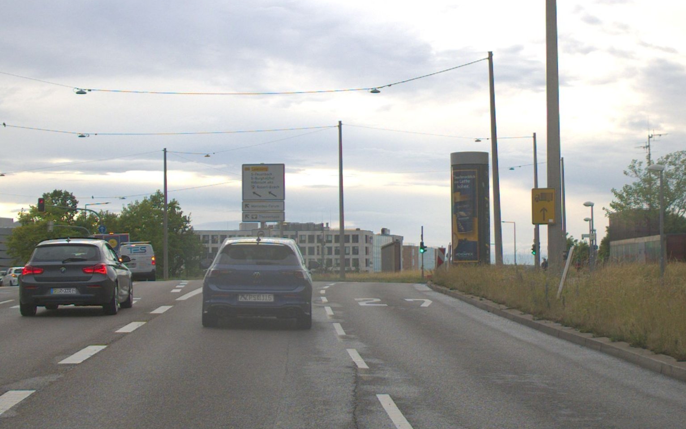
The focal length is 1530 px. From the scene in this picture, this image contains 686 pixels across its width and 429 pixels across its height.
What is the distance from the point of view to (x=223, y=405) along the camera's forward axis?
12480 millimetres

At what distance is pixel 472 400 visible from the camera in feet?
43.6

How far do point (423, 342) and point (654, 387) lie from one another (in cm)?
581

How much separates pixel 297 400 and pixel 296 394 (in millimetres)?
403

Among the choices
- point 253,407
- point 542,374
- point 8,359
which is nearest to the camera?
point 253,407

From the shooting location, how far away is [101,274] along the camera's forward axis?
89.4 ft

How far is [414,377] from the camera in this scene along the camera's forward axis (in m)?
15.3

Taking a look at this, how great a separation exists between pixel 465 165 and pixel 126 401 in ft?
148

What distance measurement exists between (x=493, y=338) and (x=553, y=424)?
993 cm

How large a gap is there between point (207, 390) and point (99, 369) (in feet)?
7.46

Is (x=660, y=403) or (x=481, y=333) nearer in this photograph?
(x=660, y=403)

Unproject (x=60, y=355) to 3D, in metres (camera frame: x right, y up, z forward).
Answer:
(-3.22, -1.59, 17.47)

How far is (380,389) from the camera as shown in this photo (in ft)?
45.9

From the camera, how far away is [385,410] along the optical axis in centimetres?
1232

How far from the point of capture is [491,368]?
16.5 m

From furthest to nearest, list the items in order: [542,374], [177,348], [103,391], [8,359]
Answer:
[177,348] → [8,359] → [542,374] → [103,391]

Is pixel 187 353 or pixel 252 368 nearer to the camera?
pixel 252 368

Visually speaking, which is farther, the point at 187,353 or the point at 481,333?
the point at 481,333

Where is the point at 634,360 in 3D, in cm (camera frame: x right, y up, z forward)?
(339, -168, 1781)

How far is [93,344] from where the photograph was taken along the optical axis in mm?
19008

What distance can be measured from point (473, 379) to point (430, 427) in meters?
3.95

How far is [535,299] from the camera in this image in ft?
96.5

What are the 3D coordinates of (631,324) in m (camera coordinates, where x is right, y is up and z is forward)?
(3.88, -1.48, 20.65)
